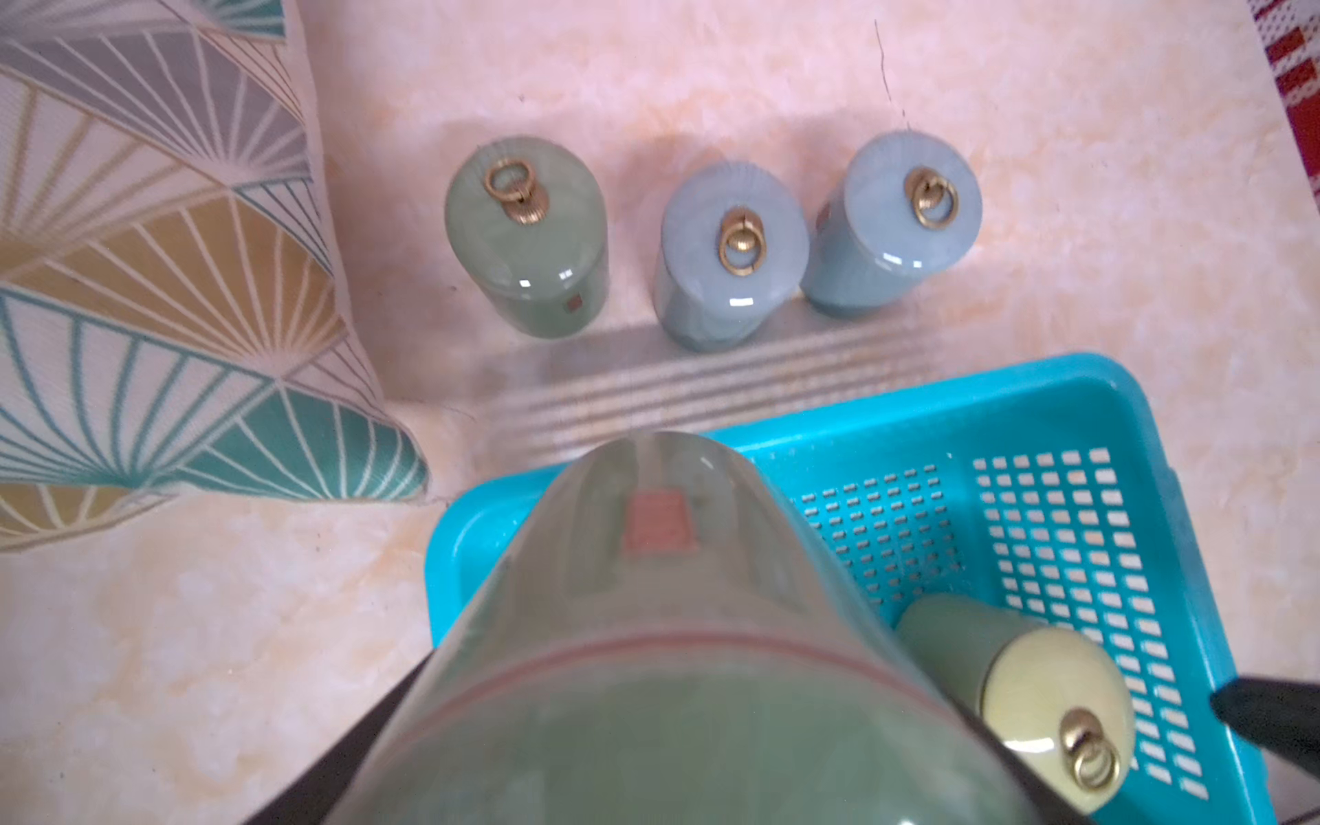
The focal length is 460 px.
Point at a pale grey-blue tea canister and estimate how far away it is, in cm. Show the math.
Position in the image: (900, 216)
Endpoints: (831, 194), (948, 267)
Span in pixels = sqrt((948 - 831)^2 + (267 - 194)^2) = 138 px
Actual span ≈ 7.5 cm
Depth = focal length * actual span / span in pixels = 460 * 7.5 / 138 = 25.0 cm
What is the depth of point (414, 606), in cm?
28.4
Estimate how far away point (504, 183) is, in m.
0.227
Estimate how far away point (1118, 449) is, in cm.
24.1
